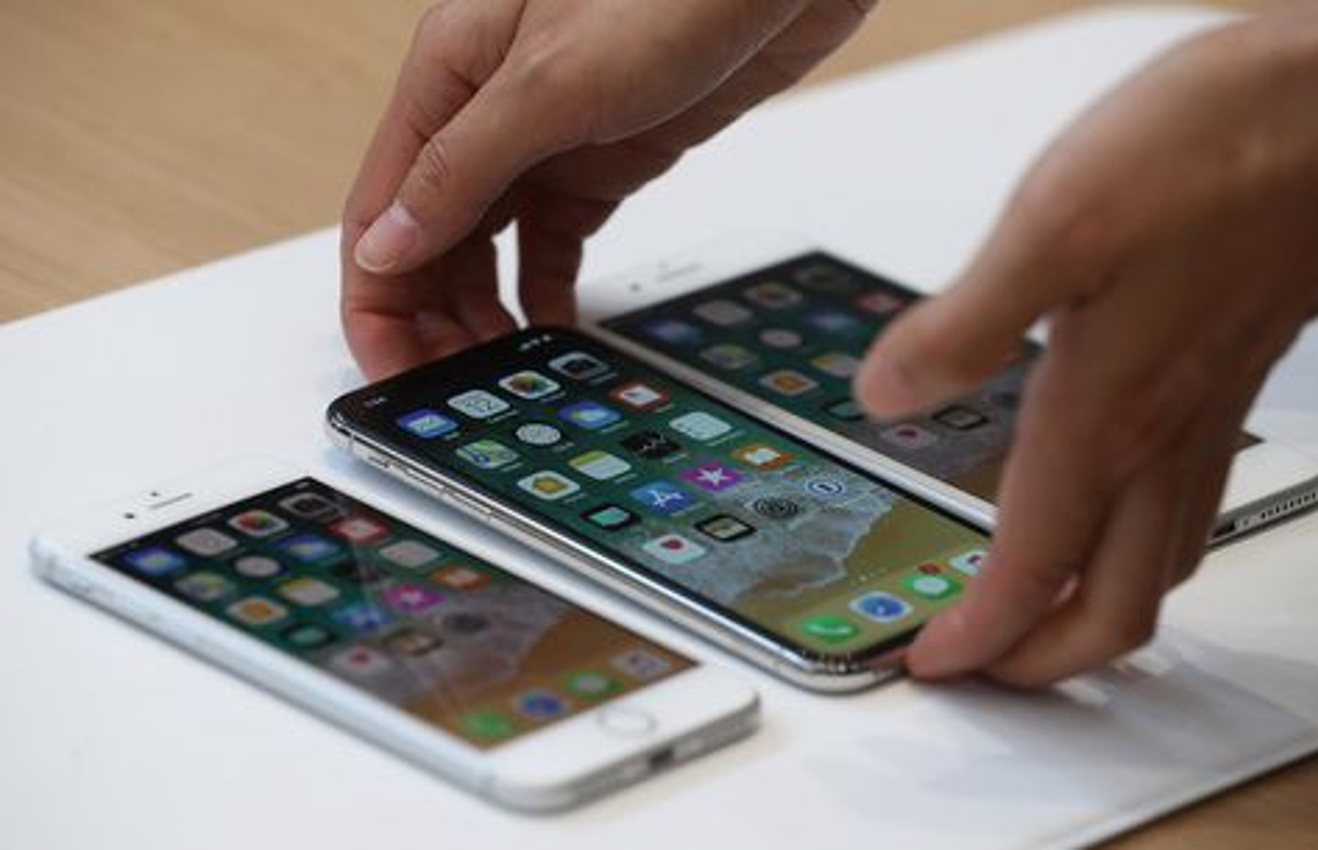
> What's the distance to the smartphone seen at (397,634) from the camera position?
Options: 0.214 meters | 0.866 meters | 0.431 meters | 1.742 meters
0.866 meters
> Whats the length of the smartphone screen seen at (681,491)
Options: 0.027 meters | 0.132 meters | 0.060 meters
0.132 meters
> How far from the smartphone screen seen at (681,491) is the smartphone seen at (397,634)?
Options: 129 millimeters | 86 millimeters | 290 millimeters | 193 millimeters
86 millimeters
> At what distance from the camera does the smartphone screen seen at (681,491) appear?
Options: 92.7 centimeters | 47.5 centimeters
92.7 centimeters
